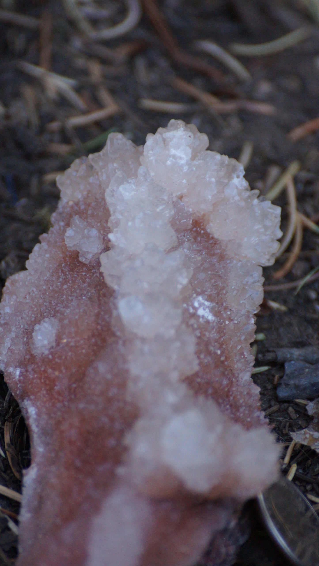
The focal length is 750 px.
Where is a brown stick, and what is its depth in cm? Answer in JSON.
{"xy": [217, 103], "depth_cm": 18.1}
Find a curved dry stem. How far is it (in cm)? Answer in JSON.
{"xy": [291, 216], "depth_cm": 15.8}
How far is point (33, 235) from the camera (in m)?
0.153
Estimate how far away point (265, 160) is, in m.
0.168
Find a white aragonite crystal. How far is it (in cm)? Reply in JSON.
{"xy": [45, 336], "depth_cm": 12.4}
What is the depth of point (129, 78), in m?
0.184
